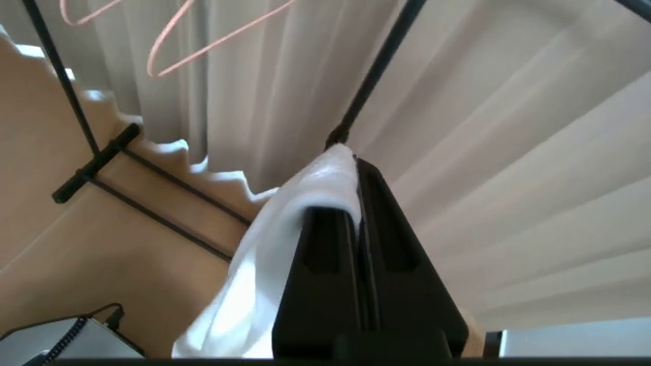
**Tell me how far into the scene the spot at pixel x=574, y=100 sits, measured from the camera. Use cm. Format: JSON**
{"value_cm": 57.3}

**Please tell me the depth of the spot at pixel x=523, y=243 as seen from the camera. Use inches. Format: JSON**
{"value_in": 36.5}

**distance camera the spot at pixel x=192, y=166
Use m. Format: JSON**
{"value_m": 1.401}

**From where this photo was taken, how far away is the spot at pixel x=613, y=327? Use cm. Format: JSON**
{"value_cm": 97.7}

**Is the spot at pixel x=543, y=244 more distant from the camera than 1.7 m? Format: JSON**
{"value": false}

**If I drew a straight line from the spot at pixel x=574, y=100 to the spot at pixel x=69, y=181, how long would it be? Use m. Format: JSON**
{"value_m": 1.513}

